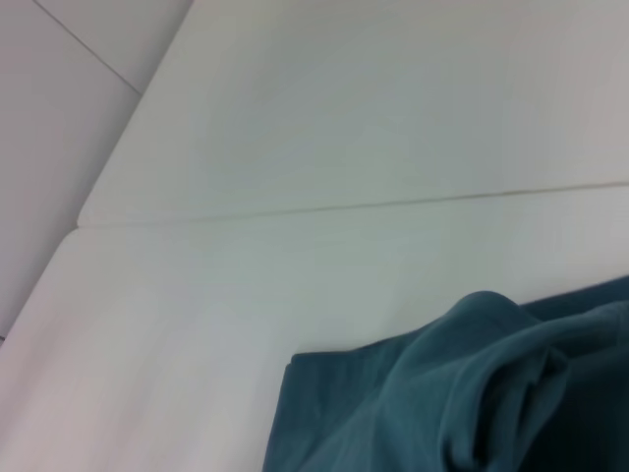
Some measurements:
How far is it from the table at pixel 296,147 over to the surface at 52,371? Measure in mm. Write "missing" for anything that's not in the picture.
336
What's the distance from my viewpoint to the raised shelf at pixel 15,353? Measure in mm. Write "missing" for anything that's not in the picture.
missing
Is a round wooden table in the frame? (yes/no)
No.
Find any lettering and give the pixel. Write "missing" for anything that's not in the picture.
missing
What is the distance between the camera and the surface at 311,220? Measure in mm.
495
